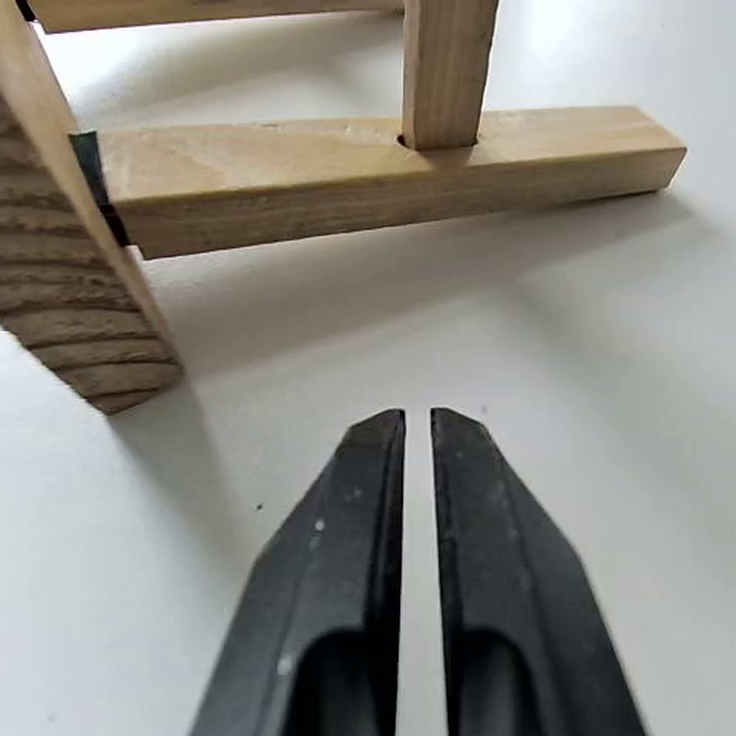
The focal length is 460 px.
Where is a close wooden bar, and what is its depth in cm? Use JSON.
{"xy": [192, 190], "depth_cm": 12.0}
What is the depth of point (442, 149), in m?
0.152
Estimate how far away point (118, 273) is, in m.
0.099
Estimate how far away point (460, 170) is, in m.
0.149
